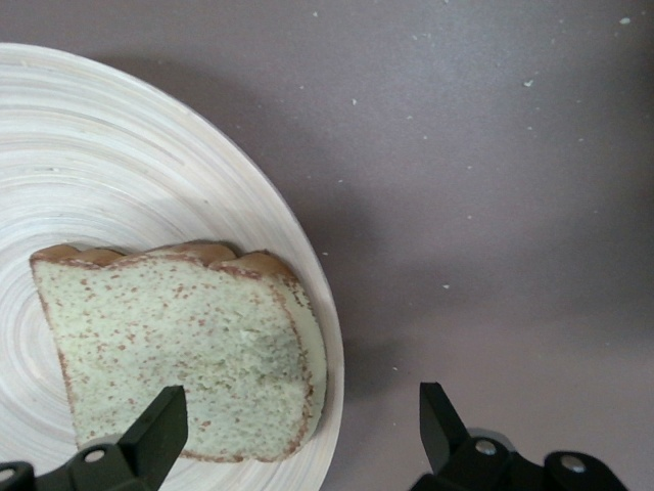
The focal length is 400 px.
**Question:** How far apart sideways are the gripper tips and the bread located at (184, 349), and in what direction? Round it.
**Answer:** 6 cm left

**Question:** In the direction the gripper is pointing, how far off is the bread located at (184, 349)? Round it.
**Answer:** ~2 cm

